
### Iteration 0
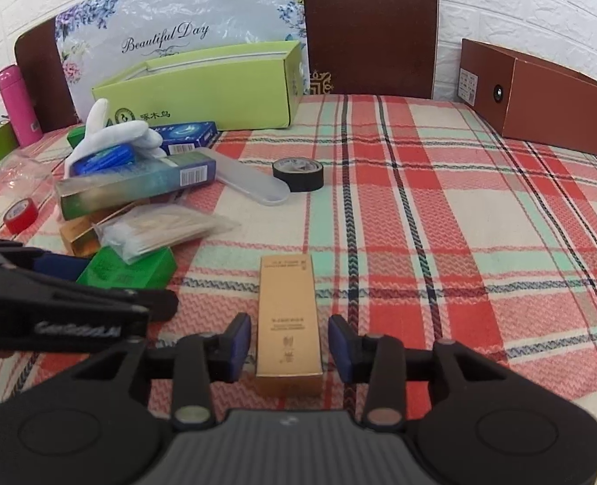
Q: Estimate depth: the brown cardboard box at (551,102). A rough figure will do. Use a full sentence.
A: Looking through the camera, the brown cardboard box at (551,102) is about 30cm away.
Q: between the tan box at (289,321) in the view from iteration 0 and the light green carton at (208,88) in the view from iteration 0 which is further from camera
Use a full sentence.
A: Ranking the tan box at (289,321) in the view from iteration 0 and the light green carton at (208,88) in the view from iteration 0 by depth, the farther comes out as the light green carton.
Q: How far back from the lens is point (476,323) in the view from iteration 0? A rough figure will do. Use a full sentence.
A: The camera sees point (476,323) in the view from iteration 0 at a depth of 17cm.

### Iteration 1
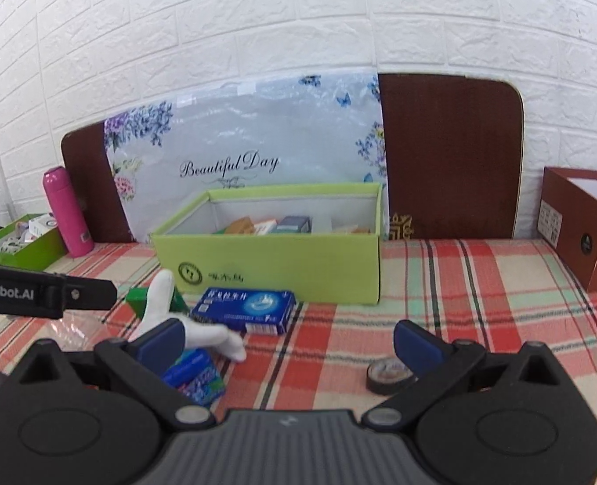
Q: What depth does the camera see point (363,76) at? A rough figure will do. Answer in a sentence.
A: The distance between the camera and point (363,76) comes out to 40cm.
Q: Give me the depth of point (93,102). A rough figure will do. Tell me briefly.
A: Point (93,102) appears at a camera distance of 51cm.
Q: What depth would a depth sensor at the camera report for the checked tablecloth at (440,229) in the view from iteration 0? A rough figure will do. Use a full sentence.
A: The scene depth at the checked tablecloth at (440,229) in the view from iteration 0 is 24cm.
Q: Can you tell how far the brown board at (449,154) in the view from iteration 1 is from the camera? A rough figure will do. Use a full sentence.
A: The camera is separated from the brown board at (449,154) in the view from iteration 1 by 41cm.

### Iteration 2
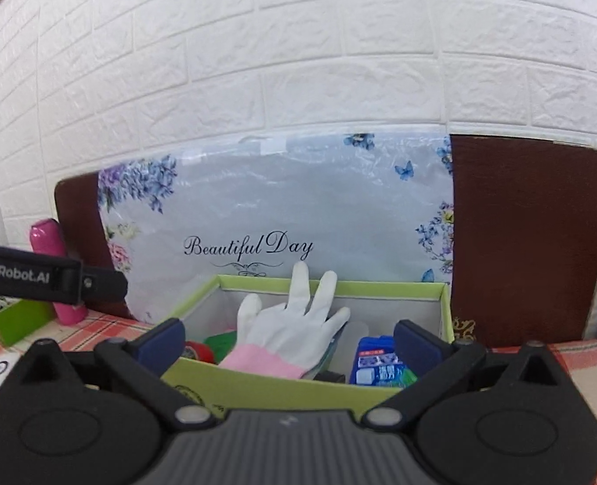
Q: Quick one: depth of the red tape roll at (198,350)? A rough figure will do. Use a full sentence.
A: The red tape roll at (198,350) appears at a camera distance of 32cm.
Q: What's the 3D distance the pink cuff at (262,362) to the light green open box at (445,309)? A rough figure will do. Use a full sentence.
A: The distance of the pink cuff at (262,362) from the light green open box at (445,309) is about 18cm.
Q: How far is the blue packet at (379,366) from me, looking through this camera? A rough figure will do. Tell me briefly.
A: The blue packet at (379,366) is at a depth of 23cm.
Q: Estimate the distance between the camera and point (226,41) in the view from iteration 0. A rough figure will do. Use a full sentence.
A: The camera is separated from point (226,41) in the view from iteration 0 by 45cm.
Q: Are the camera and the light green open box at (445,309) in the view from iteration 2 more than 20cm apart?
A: yes

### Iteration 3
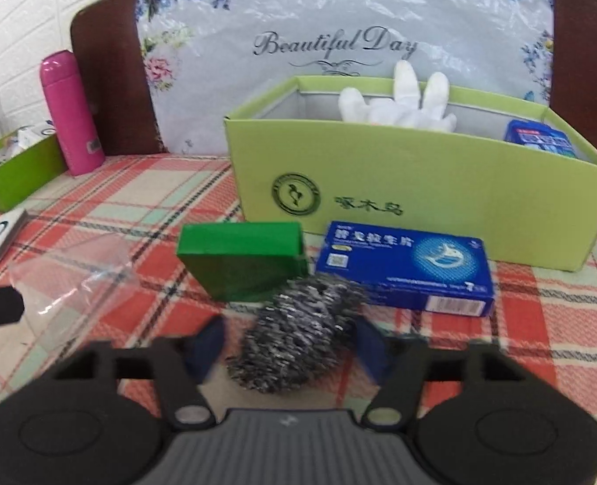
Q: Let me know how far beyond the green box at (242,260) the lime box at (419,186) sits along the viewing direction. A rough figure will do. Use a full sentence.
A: The extra depth of the lime box at (419,186) over the green box at (242,260) is 4cm.
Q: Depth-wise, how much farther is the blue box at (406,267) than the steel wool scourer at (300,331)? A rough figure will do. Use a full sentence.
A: Measured from the camera, the blue box at (406,267) sits behind the steel wool scourer at (300,331) by 5cm.
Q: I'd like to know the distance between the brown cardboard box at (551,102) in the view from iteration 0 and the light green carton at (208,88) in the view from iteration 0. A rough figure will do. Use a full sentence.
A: The brown cardboard box at (551,102) in the view from iteration 0 and the light green carton at (208,88) in the view from iteration 0 are 44cm apart.
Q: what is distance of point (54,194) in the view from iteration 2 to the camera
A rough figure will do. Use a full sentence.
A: Point (54,194) in the view from iteration 2 sits 49cm from the camera.
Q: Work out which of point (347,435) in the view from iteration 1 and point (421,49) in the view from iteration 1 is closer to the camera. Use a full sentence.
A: Between point (347,435) in the view from iteration 1 and point (421,49) in the view from iteration 1, the one that comes first in depth is point (347,435) in the view from iteration 1.
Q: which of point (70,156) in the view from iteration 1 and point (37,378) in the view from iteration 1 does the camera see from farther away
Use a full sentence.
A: Between point (70,156) in the view from iteration 1 and point (37,378) in the view from iteration 1, the more distant from the lens is point (70,156) in the view from iteration 1.
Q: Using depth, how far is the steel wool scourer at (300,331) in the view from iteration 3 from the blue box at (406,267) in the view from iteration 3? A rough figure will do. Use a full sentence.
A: The segment joining the steel wool scourer at (300,331) in the view from iteration 3 and the blue box at (406,267) in the view from iteration 3 has a length of 8cm.
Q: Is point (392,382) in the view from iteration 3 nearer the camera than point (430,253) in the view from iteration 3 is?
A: yes
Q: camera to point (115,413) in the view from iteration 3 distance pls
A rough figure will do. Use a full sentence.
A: The depth of point (115,413) in the view from iteration 3 is 5cm.
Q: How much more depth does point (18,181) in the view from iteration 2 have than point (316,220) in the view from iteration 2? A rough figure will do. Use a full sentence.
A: The camera's distance to point (18,181) in the view from iteration 2 is greater than its distance to point (316,220) in the view from iteration 2 by 19cm.
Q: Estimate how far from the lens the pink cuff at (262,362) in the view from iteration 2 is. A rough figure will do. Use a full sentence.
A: The range from the camera to the pink cuff at (262,362) in the view from iteration 2 is 28cm.
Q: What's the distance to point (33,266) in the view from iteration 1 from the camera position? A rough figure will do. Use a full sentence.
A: The range from the camera to point (33,266) in the view from iteration 1 is 51cm.
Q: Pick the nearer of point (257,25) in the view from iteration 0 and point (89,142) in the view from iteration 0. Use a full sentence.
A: Depth-wise, of point (257,25) in the view from iteration 0 and point (89,142) in the view from iteration 0, the nearer is point (89,142) in the view from iteration 0.
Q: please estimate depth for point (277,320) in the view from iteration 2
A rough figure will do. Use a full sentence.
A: Along the camera's viewing axis, point (277,320) in the view from iteration 2 is 32cm out.
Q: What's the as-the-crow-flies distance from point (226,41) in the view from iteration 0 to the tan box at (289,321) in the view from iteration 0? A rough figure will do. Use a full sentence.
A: As the crow flies, point (226,41) in the view from iteration 0 to the tan box at (289,321) in the view from iteration 0 is 48cm.
